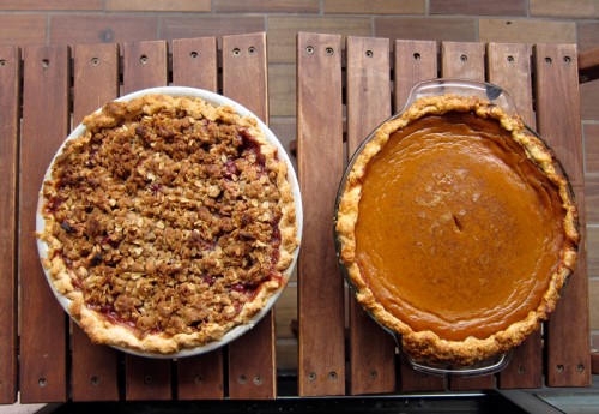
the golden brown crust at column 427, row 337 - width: 25.0cm
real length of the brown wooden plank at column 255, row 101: 36.3cm
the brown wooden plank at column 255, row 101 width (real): 5.0cm
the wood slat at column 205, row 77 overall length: 36.2cm
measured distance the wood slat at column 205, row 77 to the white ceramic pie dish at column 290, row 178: 15.3cm
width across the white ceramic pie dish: 25.2cm
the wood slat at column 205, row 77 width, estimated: 4.1cm
